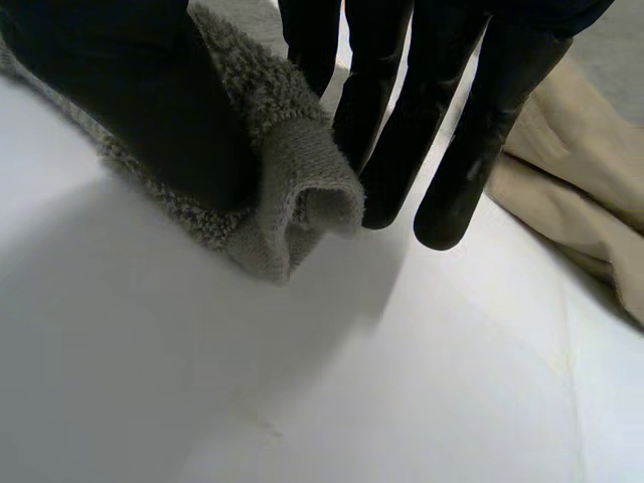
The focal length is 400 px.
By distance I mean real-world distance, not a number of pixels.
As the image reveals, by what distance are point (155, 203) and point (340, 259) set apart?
69 millimetres

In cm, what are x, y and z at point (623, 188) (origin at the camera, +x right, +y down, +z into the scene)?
(18.1, -2.9, 23.2)

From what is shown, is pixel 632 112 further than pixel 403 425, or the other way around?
pixel 632 112

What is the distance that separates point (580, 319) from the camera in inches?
8.95

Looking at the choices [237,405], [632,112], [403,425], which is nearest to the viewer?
[237,405]

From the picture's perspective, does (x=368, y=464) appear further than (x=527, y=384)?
No

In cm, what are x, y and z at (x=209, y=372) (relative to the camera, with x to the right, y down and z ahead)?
(-2.8, 3.5, 10.2)

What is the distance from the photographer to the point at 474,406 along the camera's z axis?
147 mm

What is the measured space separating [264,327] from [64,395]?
0.170 ft

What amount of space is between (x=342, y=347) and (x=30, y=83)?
12.7 cm

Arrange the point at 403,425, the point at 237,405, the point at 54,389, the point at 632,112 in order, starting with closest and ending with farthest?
the point at 54,389
the point at 237,405
the point at 403,425
the point at 632,112

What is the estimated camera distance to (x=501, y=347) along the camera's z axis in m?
0.174

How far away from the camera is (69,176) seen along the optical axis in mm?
114

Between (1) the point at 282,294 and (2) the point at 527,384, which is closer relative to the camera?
(1) the point at 282,294

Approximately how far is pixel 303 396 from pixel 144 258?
0.060 metres

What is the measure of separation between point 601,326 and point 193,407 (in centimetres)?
24.4

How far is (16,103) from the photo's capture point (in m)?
0.115

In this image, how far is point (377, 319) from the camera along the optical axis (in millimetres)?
145

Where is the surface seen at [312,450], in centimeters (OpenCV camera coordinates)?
(-0.2, 5.8, 10.7)

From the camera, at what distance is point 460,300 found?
178 mm

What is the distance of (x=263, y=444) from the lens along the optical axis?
10.1cm

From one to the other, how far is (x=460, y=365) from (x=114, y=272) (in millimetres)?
127

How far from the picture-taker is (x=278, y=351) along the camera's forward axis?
11.6 cm
